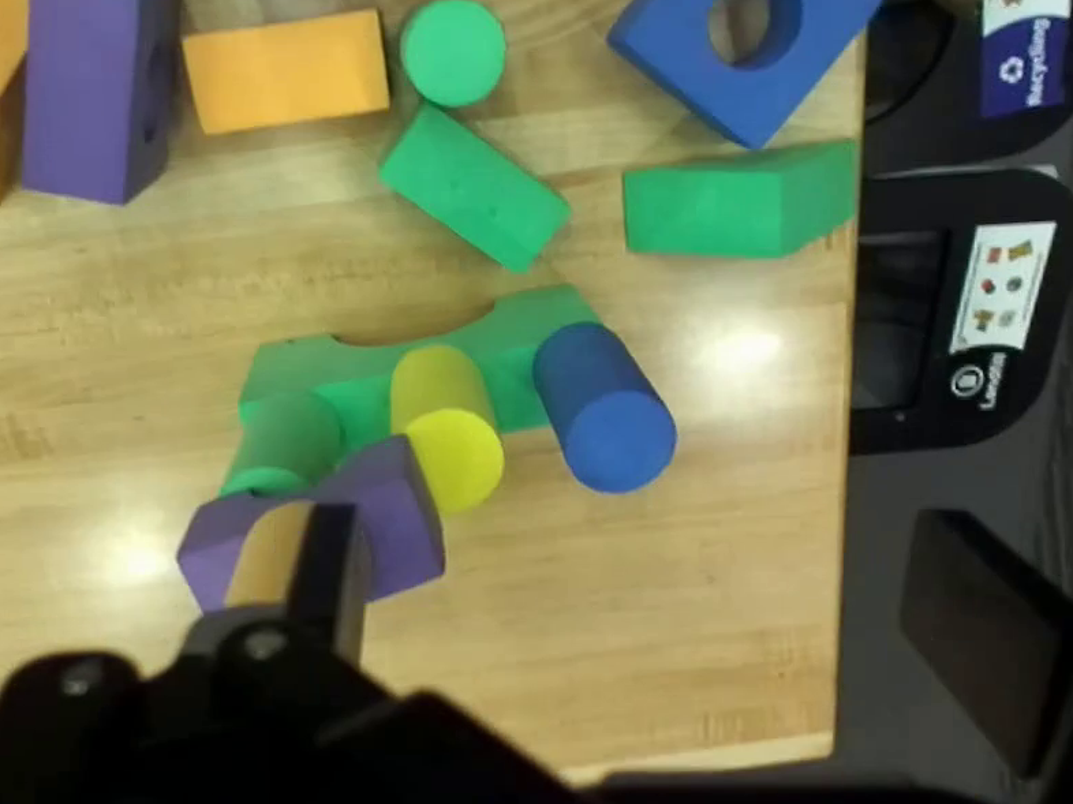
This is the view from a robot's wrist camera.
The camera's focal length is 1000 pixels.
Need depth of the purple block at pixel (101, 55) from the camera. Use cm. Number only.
34.6

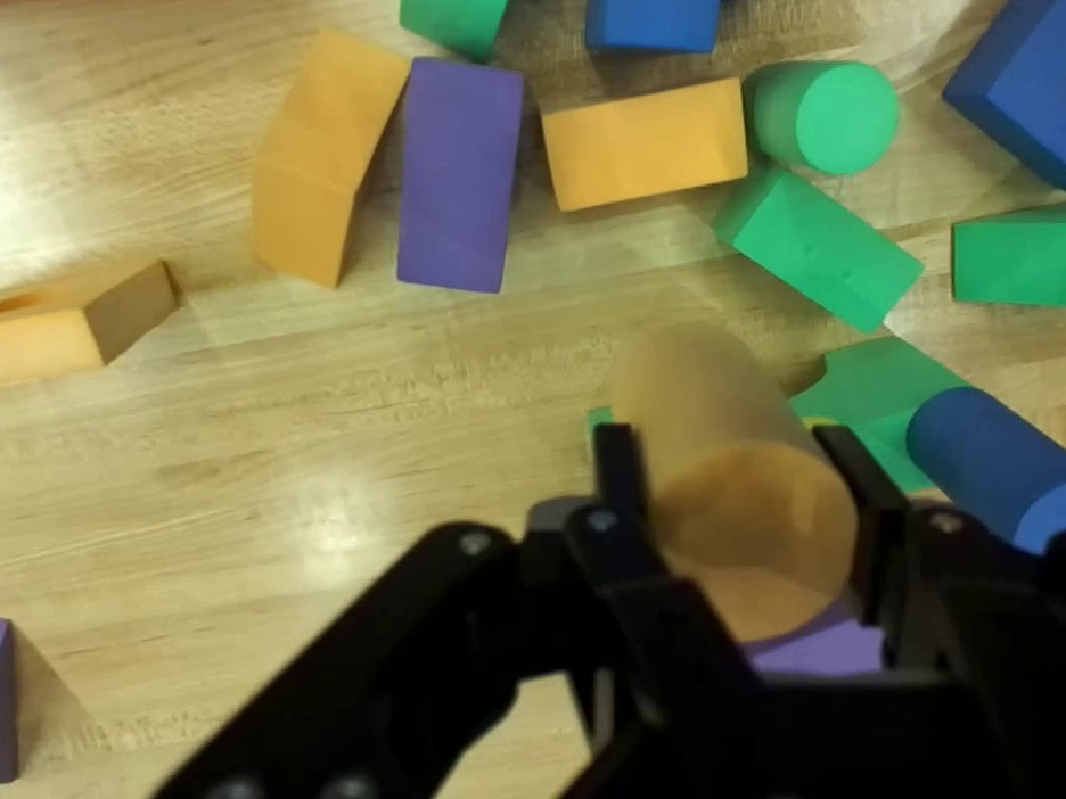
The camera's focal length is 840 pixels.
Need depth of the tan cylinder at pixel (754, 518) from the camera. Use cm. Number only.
13.4

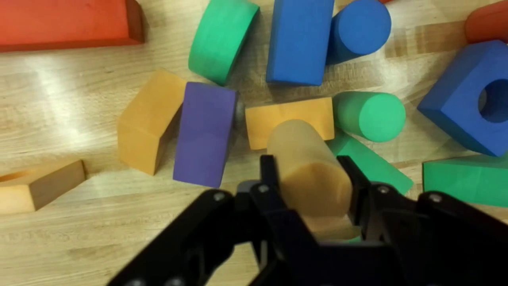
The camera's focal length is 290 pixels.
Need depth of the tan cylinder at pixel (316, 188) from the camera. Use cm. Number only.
14.0

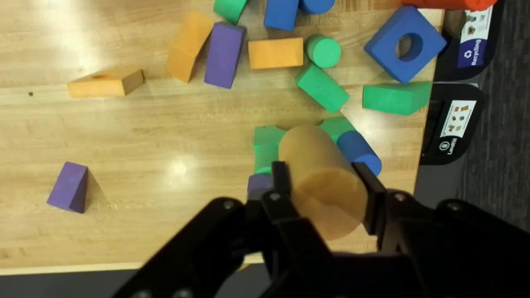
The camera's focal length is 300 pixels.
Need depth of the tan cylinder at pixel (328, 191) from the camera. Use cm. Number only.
13.1

